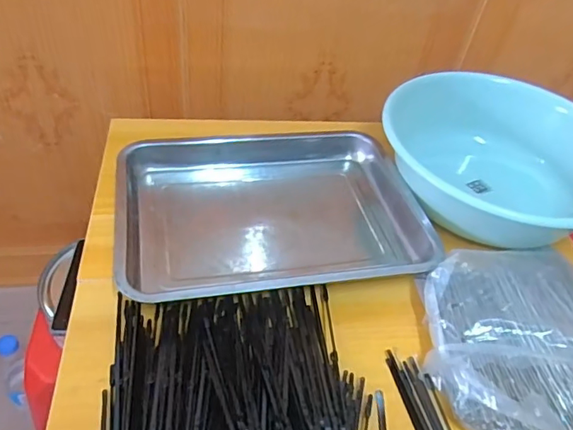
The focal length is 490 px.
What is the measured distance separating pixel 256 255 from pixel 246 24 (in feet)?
1.240

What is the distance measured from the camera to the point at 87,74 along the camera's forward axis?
75.1 cm

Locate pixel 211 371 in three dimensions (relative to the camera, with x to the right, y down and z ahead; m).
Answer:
(-0.066, 0.136, 0.423)

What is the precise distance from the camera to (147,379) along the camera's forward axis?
0.420 meters

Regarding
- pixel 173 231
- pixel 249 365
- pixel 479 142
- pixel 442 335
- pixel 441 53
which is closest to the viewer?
pixel 249 365

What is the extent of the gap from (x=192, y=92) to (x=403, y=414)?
576 millimetres

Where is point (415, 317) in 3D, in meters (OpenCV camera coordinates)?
(0.136, 0.109, 0.523)

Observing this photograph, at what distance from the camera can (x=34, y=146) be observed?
2.700 ft

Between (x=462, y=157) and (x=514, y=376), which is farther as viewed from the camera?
(x=462, y=157)

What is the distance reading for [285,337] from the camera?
46.3cm

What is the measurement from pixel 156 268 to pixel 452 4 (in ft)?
1.981

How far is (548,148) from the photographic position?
26.60 inches

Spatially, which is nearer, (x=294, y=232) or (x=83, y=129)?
(x=294, y=232)

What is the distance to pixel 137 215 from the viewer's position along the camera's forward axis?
57.3 centimetres

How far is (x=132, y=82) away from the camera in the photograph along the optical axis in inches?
30.33

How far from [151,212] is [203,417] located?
0.269m

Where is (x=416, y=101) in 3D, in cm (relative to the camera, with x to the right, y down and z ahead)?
(17.5, -15.2, 66.4)

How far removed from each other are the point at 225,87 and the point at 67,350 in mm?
494

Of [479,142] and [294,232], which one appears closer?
[294,232]

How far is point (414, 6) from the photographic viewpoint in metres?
0.769

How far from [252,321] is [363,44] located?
0.517 metres

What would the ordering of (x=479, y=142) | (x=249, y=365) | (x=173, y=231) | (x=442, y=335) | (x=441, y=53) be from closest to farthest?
1. (x=249, y=365)
2. (x=442, y=335)
3. (x=173, y=231)
4. (x=479, y=142)
5. (x=441, y=53)

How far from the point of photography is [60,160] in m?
0.862
